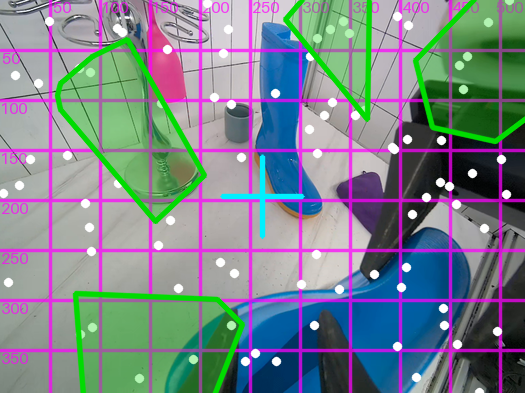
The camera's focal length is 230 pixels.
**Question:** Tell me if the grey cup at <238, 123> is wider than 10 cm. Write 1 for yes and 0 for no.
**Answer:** 0

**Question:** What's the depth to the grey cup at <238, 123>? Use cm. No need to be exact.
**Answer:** 57

